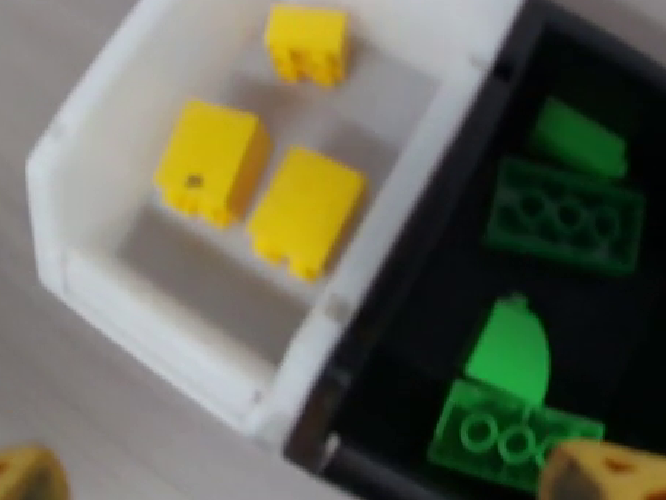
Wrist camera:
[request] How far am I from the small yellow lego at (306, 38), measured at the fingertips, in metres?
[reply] My estimate: 0.192 m.
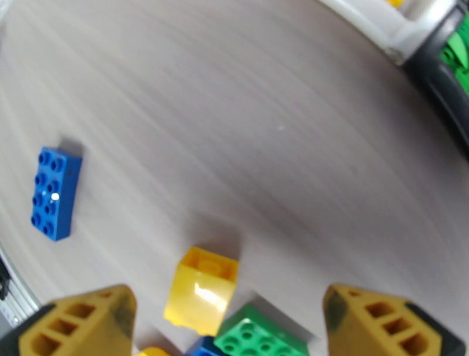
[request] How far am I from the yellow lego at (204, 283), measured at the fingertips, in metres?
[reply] My estimate: 0.031 m.
